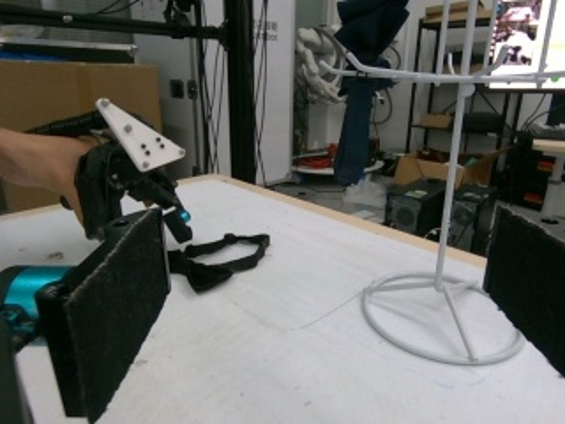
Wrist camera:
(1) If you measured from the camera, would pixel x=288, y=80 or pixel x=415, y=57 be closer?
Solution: Pixel x=288, y=80.
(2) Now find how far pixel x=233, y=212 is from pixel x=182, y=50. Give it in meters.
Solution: 1.92 metres.
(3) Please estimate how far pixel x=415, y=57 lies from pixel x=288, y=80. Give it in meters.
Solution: 1.30 metres.
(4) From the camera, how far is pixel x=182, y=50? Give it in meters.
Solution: 2.20 metres.
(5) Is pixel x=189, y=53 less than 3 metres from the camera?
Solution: Yes.
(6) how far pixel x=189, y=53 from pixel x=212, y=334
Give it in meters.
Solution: 2.16 metres.
